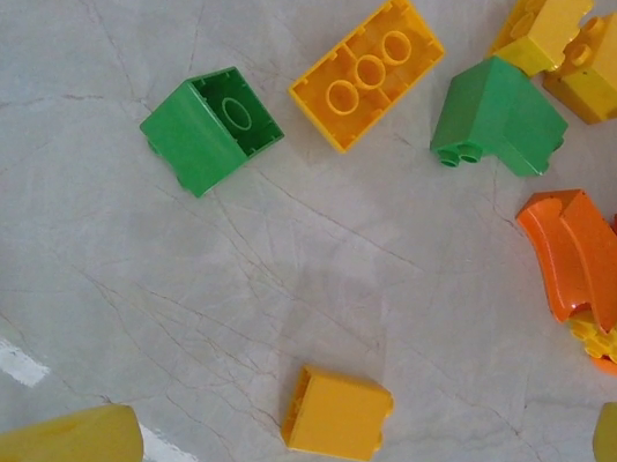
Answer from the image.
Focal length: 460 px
Operator: Leave the rightmost of the two items and take the other. Which one gets taken, the yellow brick located at (x=604, y=79) or the yellow lego located at (x=352, y=87)?
Robot: the yellow lego
Operator: Suppose the picture is rotated 270 degrees clockwise. Is the green brick located at (x=212, y=125) then in the top or bottom half?
Robot: bottom
Operator: After turning the image a quarter turn counterclockwise, would the green brick located at (x=212, y=125) sit above or below the yellow brick located at (x=604, y=79)?
Robot: below
